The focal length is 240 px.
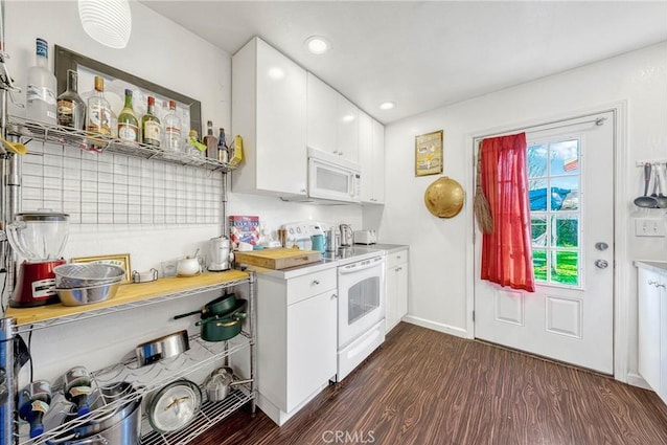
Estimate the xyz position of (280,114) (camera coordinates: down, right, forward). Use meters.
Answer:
(-0.77, -0.38, 1.72)

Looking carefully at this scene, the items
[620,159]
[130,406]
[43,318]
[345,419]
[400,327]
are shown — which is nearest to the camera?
[43,318]

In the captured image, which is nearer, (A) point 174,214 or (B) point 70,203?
(B) point 70,203

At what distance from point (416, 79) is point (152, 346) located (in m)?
2.66

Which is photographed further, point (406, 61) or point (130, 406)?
point (406, 61)

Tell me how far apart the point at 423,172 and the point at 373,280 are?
4.47 feet

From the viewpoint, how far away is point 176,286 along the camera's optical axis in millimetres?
1172

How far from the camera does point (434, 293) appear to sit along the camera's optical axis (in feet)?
8.58

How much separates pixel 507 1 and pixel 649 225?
1.80 m

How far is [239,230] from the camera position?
178 centimetres

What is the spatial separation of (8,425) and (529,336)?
3.11 metres

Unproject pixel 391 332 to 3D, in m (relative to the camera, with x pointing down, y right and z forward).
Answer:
(1.18, 0.62, 2.57)

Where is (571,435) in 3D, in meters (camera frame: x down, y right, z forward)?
(1.18, 1.32, 1.33)

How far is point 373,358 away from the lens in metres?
2.09

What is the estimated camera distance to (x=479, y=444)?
4.21 feet

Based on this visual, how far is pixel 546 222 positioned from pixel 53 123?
322cm

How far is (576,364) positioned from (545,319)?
0.37 metres

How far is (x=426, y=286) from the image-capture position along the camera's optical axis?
8.77 ft

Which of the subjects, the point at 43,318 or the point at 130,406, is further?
the point at 130,406

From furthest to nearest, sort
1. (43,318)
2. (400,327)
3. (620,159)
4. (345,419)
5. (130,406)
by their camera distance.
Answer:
(400,327), (620,159), (345,419), (130,406), (43,318)

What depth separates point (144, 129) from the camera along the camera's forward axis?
1.26 m

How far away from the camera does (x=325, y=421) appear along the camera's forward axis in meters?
1.43

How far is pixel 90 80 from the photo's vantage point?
1.23 meters
